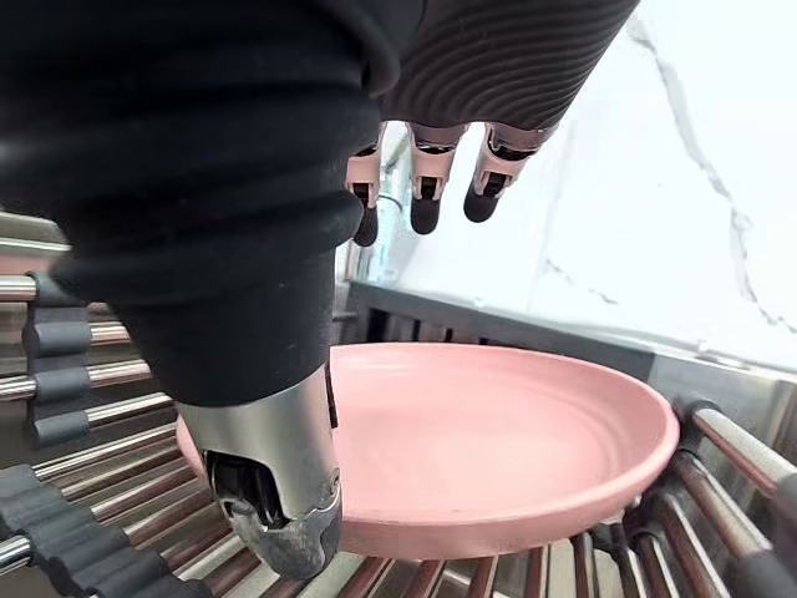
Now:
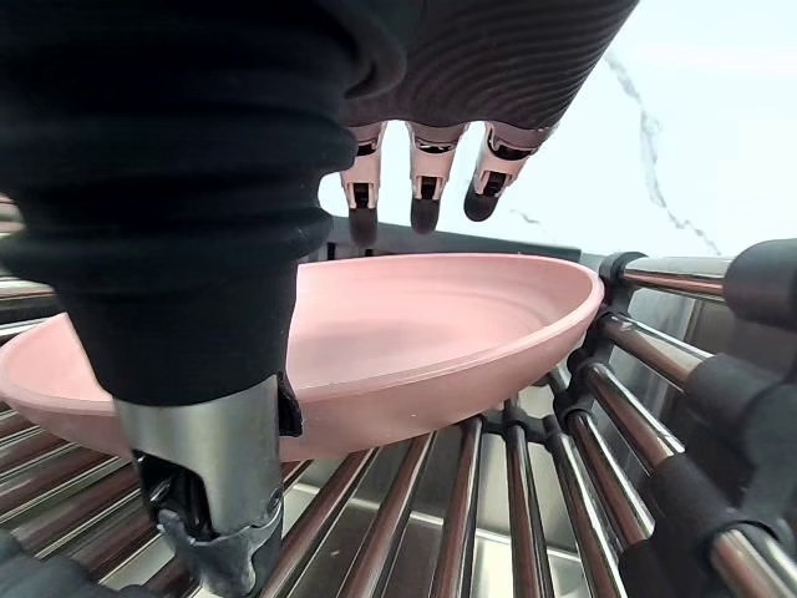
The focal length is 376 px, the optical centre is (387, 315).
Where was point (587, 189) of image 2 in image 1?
[669, 279]
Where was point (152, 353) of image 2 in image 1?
on the gripper
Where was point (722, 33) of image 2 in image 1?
out of view
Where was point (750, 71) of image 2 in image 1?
out of view
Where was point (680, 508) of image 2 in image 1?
out of view
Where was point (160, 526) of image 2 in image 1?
on the gripper
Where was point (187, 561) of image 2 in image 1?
on the gripper
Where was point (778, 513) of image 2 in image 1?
out of view
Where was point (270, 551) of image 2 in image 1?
on the gripper
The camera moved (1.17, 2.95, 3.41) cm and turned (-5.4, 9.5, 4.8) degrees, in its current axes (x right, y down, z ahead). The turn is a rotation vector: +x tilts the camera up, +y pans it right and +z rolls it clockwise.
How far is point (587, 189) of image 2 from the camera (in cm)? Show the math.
In image 1: (669, 279)
Lens distortion: small
Without the rotation = (669, 279) rotated by (5.4, -9.5, -4.8) degrees = (580, 229)
Parallax in y = 229 - 189 = 40 px
Pixels from centre = 229 - 315 = -86 px
Depth = (focal length · move down - pixels from centre · move ahead) / parallax = (376 · 2.95 - (-86) · 3.41) / 40 = (1109.2 - (-293.26)) / 40 = 1402.46 / 40 = 35.1 cm
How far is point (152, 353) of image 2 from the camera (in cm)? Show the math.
In image 1: it moves with the camera, so can't triangulate
Depth ≈ 5.3 cm
